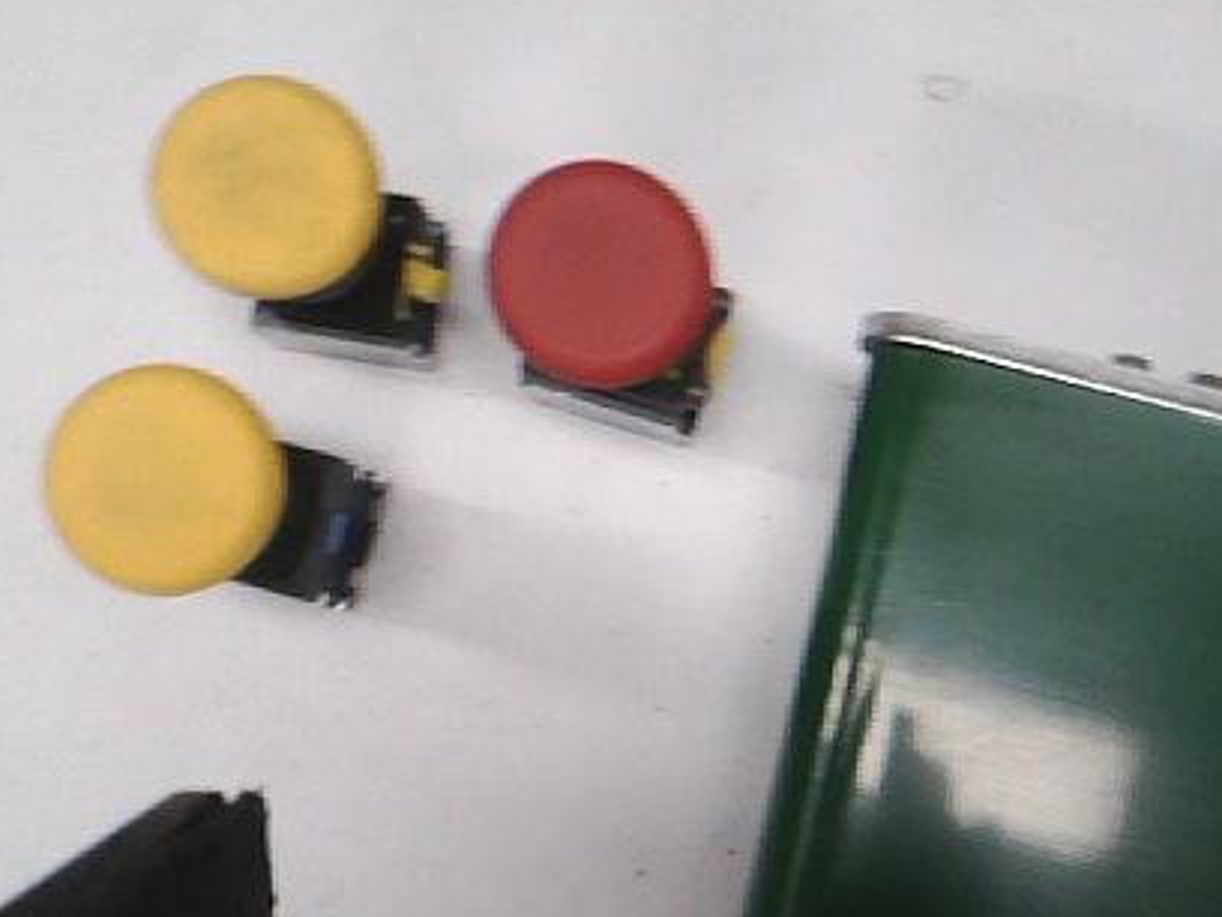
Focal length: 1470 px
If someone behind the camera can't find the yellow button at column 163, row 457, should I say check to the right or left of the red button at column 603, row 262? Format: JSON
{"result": "left"}
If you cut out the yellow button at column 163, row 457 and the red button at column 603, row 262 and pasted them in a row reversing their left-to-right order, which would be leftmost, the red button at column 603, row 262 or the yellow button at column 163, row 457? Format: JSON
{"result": "the red button"}
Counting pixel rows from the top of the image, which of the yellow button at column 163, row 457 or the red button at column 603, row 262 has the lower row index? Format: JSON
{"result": "the red button"}
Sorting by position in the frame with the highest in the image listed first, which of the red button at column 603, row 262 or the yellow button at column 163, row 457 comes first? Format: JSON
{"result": "the red button"}
